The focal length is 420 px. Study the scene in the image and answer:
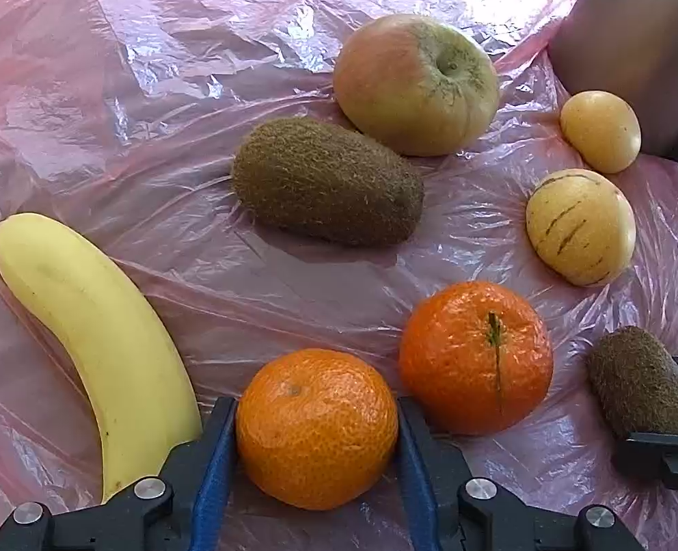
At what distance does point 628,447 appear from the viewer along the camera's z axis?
11.4 centimetres

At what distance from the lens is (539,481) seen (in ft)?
0.373

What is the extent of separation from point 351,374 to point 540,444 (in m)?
0.074

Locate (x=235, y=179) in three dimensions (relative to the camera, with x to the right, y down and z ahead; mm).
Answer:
(-35, -33, 139)

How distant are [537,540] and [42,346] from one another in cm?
14.4

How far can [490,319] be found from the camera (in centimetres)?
10.9

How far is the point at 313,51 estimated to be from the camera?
0.189 m

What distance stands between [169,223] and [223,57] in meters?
0.090

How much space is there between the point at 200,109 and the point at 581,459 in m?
0.199

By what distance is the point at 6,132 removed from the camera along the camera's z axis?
135 millimetres

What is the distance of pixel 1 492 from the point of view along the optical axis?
79 mm

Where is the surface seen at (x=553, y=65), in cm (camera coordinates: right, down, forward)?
(17.0, -16.6, 26.9)

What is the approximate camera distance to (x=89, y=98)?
0.146 meters

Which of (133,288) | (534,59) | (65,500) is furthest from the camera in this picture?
(534,59)

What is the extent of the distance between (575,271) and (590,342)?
2.9cm

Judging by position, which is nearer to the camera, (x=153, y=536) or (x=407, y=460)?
(x=153, y=536)

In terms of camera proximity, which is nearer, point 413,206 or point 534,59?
point 413,206

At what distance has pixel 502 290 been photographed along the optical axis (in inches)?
4.59

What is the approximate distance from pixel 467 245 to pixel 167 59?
155 mm

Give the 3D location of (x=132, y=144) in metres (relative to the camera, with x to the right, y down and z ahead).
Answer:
(-0.080, -0.053, 0.146)

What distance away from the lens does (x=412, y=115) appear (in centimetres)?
15.5

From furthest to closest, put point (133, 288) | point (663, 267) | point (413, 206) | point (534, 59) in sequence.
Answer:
1. point (534, 59)
2. point (663, 267)
3. point (413, 206)
4. point (133, 288)

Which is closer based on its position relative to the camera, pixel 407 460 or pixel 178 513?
pixel 178 513
